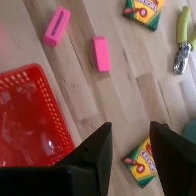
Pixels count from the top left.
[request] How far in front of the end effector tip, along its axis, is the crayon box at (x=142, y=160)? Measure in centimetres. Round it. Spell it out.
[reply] eighteen centimetres
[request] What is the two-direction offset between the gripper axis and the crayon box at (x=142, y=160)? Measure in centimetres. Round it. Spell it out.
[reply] right four centimetres / down seventeen centimetres
